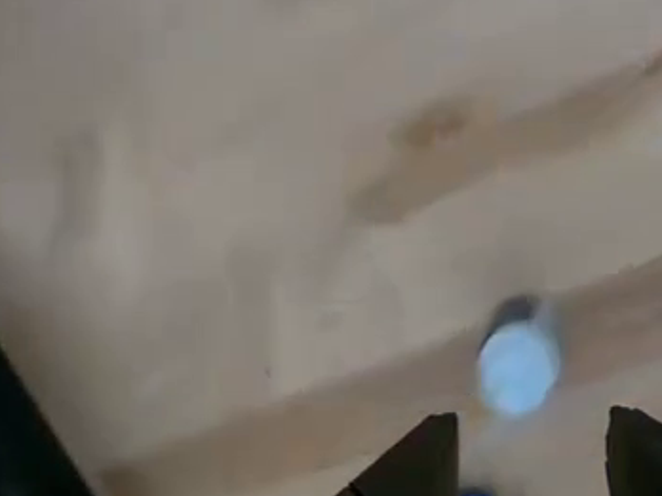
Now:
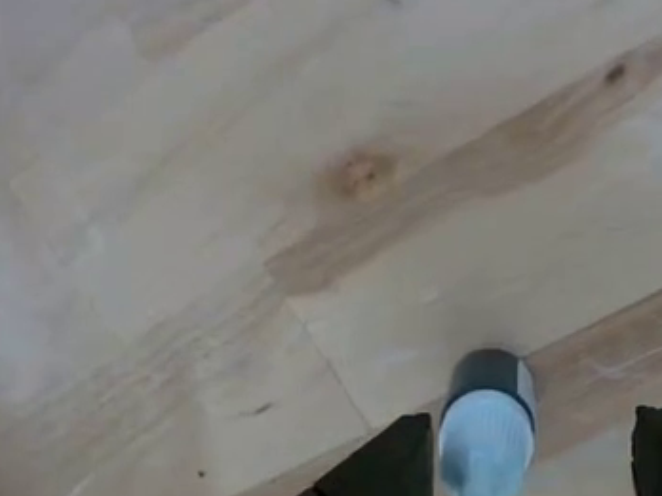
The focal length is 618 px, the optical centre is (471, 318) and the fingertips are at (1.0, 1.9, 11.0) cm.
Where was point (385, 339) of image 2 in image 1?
[442, 270]
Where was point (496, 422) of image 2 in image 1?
[527, 354]
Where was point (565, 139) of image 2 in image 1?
[610, 117]
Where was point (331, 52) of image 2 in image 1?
[423, 25]
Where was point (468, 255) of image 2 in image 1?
[520, 206]
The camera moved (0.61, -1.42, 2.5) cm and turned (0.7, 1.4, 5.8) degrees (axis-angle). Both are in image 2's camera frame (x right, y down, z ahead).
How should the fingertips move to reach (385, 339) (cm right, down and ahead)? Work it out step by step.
Same point in image 1: (442, 270)
Lens distortion: small
Without the rotation = (442, 270) rotated by (-0.7, -1.4, -5.8) degrees = (423, 281)
Parallax in y = 281 - 339 = -58 px
Pixels from centre = 281 - 318 = -37 px
Depth = (focal length × move down - pixels from centre × move ahead) / parallax = (618 × (-1.42) - (-37) × 2.5) / (-58) = (-877.56 - (-92.5)) / (-58) = -785.06 / (-58) = 13.5 cm
Right of the camera = (x - centre x) × depth / focal length = (385 - 471) × 13.5 / 618 = -1.9 cm
Down from the camera = (y - centre y) × depth / focal length = (339 - 318) × 13.5 / 618 = 0.5 cm
From the fingertips = (right, down, depth) - fingertips = (-1.9, 0.5, 13.5) - (1.0, 1.9, 11.0) = (-2.9, -1.4, 2.5) cm
Would the fingertips close on that exact spot? no
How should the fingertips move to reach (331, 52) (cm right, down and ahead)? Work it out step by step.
Same point in image 1: (423, 25)
Lens distortion: small
Without the rotation = (423, 25) rotated by (-0.7, -1.4, -5.8) degrees = (379, 40)
Parallax in x = 379 - 331 = 48 px
Pixels from centre = 379 - 471 = -92 px
Depth = (focal length × move right - pixels from centre × move ahead) / parallax = (618 × 0.61 - (-92) × 2.5) / 48 = (376.98 - (-230)) / 48 = 606.98 / 48 = 12.6 cm
Right of the camera = (x - centre x) × depth / focal length = (331 - 471) × 12.6 / 618 = -2.9 cm
Down from the camera = (y - centre y) × depth / focal length = (52 - 318) × 12.6 / 618 = -5.4 cm
From the fingertips = (right, down, depth) - fingertips = (-2.9, -5.4, 12.6) - (1.0, 1.9, 11.0) = (-3.9, -7.3, 1.6) cm
Would the fingertips close on that exact spot? no
